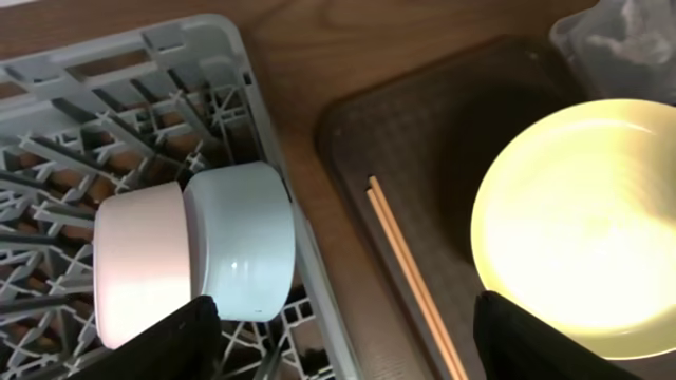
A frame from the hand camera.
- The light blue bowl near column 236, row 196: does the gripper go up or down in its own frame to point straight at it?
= down
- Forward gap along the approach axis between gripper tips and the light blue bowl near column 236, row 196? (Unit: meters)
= 0.120
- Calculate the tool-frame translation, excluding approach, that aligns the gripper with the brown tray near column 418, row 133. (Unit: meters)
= 0.083 right / 0.033 down
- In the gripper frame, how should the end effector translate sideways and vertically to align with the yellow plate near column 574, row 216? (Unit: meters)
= 0.192 right / 0.070 down
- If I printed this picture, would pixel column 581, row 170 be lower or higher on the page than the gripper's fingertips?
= higher
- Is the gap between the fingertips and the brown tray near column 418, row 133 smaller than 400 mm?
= yes
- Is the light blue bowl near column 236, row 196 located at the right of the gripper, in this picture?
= no
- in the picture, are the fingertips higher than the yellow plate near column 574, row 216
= no
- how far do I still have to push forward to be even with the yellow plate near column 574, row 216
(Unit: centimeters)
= 17.1
